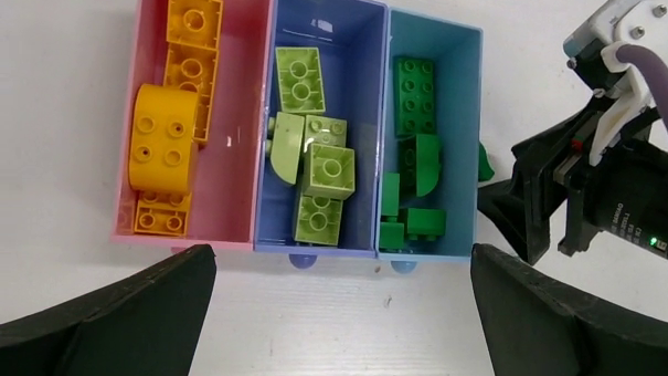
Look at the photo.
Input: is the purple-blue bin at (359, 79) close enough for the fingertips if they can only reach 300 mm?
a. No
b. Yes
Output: b. Yes
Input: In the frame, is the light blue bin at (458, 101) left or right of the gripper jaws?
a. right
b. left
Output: a. right
